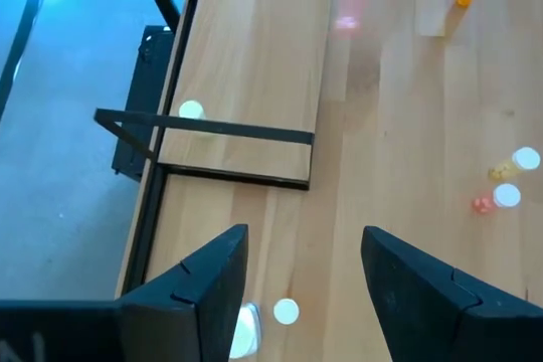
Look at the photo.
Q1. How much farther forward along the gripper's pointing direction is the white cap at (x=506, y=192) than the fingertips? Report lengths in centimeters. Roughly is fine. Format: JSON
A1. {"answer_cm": 25}

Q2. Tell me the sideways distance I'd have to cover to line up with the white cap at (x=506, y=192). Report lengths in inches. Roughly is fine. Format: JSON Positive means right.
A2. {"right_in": 10}

